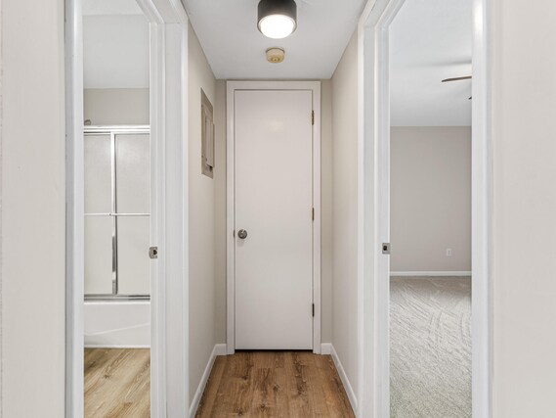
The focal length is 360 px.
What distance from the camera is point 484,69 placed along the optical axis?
0.80 metres

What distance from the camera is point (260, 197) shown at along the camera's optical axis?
9.89ft

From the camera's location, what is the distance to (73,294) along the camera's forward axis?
82 centimetres

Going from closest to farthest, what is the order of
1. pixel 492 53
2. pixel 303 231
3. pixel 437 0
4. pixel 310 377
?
1. pixel 492 53
2. pixel 437 0
3. pixel 310 377
4. pixel 303 231

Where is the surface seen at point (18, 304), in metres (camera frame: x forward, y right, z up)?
(0.64, -0.47, -0.17)

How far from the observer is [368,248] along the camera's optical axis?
191cm

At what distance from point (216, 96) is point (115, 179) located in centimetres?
118

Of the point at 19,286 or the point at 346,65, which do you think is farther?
the point at 346,65

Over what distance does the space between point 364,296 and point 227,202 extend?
150cm

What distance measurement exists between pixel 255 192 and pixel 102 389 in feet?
5.83

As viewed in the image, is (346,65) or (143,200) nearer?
(346,65)

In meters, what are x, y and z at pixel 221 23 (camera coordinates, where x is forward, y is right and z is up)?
(2.10, -0.33, 1.08)

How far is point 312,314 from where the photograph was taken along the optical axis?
3035mm

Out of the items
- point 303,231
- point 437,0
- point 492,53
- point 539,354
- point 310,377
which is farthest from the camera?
point 303,231

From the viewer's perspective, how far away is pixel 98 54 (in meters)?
2.60

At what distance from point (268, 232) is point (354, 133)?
3.98ft

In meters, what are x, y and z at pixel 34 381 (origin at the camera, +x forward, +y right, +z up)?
(0.69, -0.47, -0.33)

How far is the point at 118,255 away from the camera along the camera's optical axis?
3207 millimetres

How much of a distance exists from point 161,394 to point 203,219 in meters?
1.09

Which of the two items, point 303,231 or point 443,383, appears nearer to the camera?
point 443,383

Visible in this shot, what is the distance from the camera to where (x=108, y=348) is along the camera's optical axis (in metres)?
2.98

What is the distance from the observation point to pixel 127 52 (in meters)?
2.60

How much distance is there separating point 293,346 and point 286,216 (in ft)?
3.59
